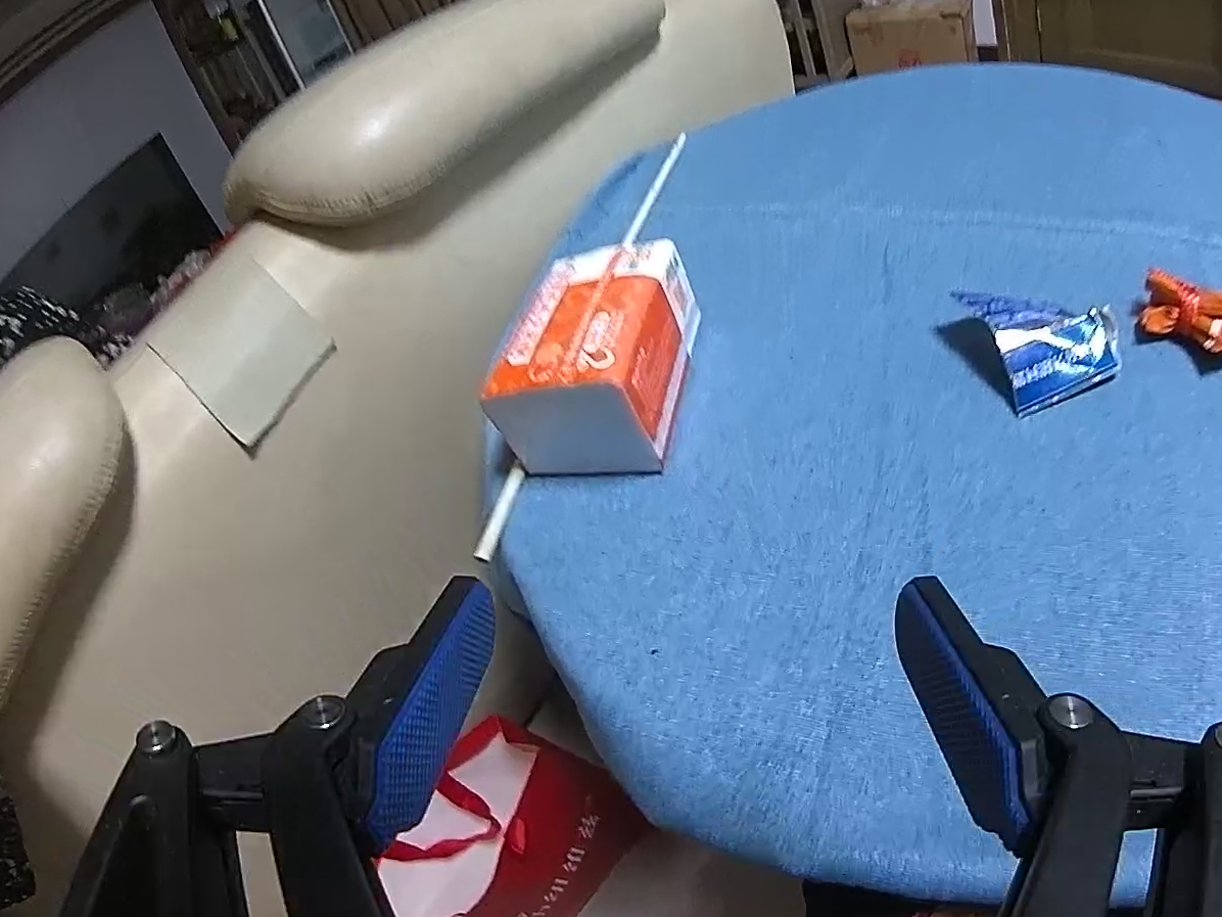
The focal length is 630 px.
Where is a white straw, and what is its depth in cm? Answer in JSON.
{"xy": [518, 476], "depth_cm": 35.7}
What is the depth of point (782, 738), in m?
0.217
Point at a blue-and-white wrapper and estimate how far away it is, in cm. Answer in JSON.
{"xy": [1058, 352], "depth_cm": 28.3}
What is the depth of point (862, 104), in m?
0.626
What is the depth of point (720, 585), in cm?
27.4
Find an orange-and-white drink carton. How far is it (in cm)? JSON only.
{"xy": [580, 394], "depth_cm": 29.6}
